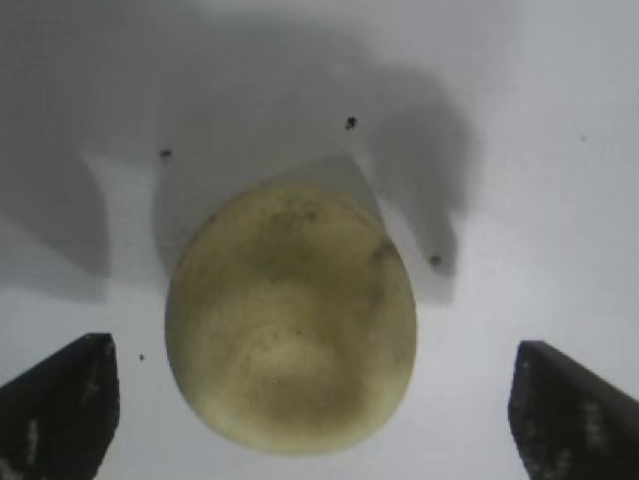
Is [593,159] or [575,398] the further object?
[593,159]

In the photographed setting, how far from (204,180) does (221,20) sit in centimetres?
3.4

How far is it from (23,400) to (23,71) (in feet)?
0.229

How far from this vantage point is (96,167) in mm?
124

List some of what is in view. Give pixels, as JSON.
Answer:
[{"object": "pastry", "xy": [292, 322]}]

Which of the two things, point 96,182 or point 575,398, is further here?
point 96,182

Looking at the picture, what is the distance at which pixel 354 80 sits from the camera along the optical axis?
12.1cm

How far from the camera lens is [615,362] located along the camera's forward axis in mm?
142

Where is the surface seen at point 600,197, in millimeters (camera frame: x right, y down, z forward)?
(64, -10, 130)

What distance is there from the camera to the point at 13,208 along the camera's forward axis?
0.412 ft

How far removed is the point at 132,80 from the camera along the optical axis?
0.391 ft

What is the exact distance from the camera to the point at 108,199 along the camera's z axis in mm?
125

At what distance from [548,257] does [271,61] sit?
0.257ft

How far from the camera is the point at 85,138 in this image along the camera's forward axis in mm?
123

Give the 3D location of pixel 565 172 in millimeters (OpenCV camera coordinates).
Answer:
(56, -15, 128)

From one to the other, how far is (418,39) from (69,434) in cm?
10.3

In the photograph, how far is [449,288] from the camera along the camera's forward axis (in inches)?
5.30
